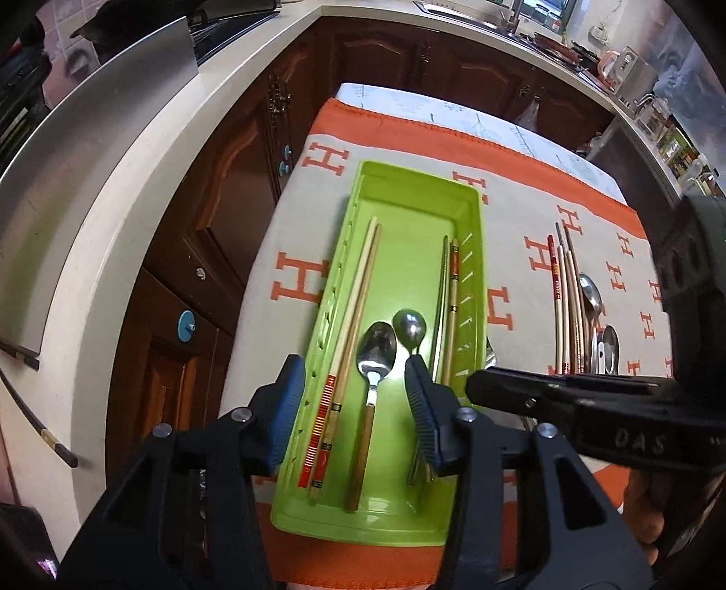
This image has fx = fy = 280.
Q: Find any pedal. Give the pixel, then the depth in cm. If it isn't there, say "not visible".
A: not visible
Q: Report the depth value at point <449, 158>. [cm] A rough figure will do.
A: 32 centimetres
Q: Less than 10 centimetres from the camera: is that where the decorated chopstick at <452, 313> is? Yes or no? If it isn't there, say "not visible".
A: No
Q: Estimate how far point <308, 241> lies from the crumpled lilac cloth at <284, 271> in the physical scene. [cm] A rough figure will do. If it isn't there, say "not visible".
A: not visible
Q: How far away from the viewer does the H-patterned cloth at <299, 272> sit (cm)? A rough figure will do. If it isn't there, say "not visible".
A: 23 centimetres
